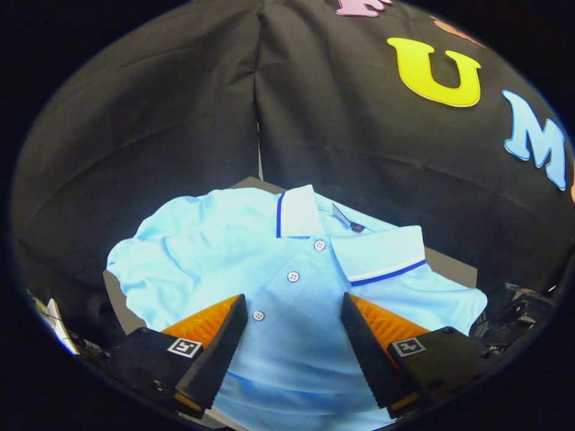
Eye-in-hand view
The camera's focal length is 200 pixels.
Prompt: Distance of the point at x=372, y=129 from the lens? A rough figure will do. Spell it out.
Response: fifty-three centimetres

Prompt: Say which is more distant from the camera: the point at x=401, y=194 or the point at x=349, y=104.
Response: the point at x=401, y=194

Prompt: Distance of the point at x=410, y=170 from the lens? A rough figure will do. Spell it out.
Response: fifty-four centimetres

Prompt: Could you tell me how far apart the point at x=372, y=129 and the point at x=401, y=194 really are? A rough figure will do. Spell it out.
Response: twenty-eight centimetres

